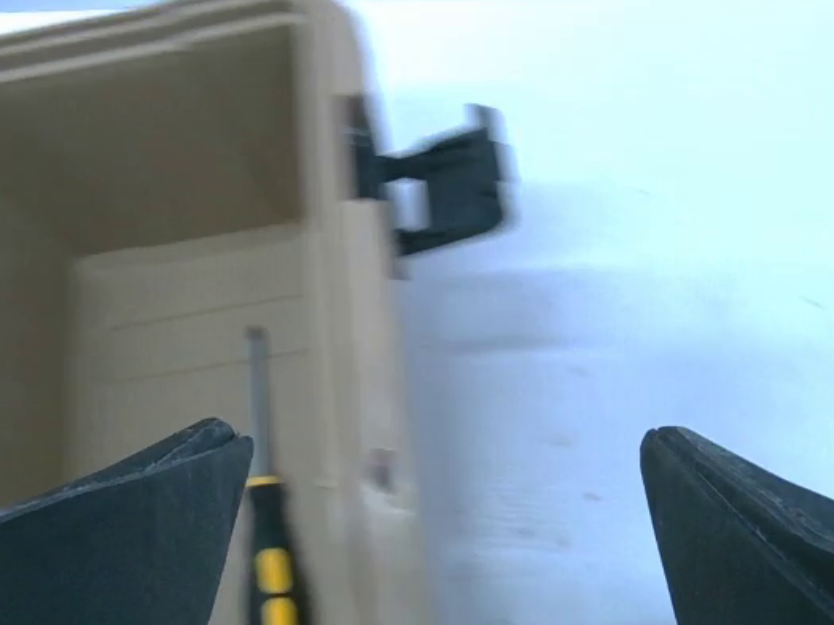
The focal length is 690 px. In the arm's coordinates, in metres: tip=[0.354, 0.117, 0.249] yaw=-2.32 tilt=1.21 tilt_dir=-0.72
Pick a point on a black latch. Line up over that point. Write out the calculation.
Black latch: pixel (455, 164)
Going straight down, the gripper lands at: (489, 537)
Gap right in the picture ~ -0.005 m
Gap up in the picture ~ 0.147 m
Picture right, in the arm's axes = (cos(yaw), sin(yaw)) = (cos(-2.32), sin(-2.32)) = (-0.681, -0.732)
Picture up, in the arm's axes = (-sin(yaw), cos(yaw)) = (0.732, -0.681)
Move = gap right * picture right + gap up * picture up = -0.005 * (-0.681, -0.732) + 0.147 * (0.732, -0.681) = (0.111, -0.096) m
Goal = tip + move = (0.354, 0.117) + (0.111, -0.096) = (0.465, 0.021) m
Distance to move = sqrt(0.111**2 + (-0.096)**2) = 0.147 m
Lined up before the move (within 0.02 m)? 0.147 >= 0.02, so no
